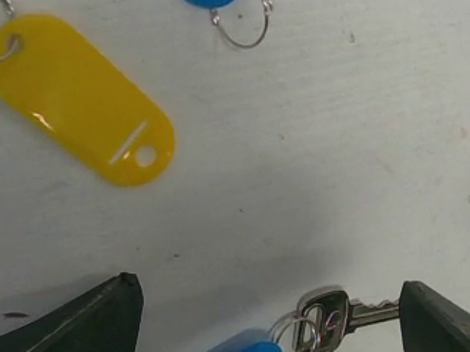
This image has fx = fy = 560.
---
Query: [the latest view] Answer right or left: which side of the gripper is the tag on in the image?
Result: left
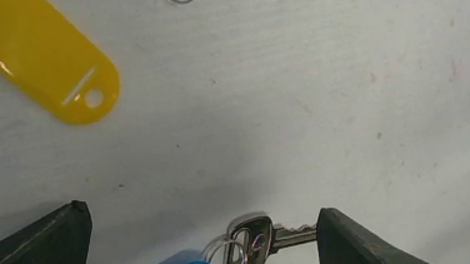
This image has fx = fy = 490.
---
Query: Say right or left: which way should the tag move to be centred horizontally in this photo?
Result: right
